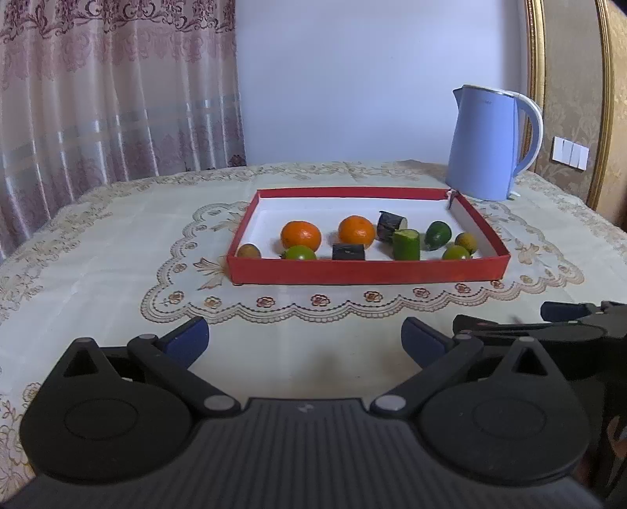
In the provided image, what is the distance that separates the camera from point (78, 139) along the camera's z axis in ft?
2.053

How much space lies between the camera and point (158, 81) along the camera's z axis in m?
0.795

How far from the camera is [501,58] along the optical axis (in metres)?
0.716

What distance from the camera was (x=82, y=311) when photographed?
0.247 m

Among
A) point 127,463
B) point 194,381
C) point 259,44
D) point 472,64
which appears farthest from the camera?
point 259,44

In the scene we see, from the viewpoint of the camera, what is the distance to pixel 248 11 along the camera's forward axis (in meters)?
0.954

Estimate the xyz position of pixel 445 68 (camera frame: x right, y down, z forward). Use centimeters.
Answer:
(51.7, -66.8, 84.2)

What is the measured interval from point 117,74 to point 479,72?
4.151 ft

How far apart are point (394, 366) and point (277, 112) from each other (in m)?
1.209

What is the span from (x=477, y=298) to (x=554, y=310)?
89 mm

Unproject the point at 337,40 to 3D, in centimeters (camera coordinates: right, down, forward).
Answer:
(12.1, -81.8, 93.4)

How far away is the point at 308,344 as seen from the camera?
0.226 metres

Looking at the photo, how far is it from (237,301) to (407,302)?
0.162 meters

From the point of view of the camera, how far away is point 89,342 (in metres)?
0.076

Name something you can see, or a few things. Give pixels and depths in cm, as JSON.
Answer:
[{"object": "table", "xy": [98, 243], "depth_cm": 37.0}, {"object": "red tray", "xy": [368, 269], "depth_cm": 27.4}]

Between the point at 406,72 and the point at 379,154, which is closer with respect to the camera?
the point at 406,72

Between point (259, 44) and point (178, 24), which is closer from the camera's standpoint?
point (178, 24)

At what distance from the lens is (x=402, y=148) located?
1079 millimetres
